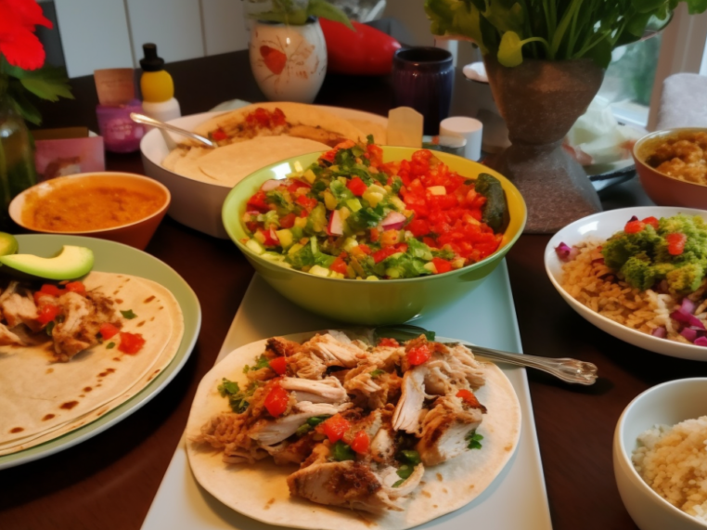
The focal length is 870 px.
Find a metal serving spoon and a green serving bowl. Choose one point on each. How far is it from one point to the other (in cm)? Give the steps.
Metal serving spoon: at (509, 357), depth ≈ 67.5 cm
Green serving bowl: at (361, 290), depth ≈ 65.8 cm
Offset across the image ≈ 12.6 cm
Depth offset = 67.5 - 65.8 = 1.7 cm
Straight-line distance = √(offset across the image² + depth offset²) = √(12.6² + 1.7²) = 12.7 cm
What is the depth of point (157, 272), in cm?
74.9
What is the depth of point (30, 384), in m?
0.64
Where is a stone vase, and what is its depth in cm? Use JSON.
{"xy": [542, 136], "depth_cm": 87.1}
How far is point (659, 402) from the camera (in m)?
0.58
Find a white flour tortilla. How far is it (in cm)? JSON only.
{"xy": [304, 514], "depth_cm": 54.9}
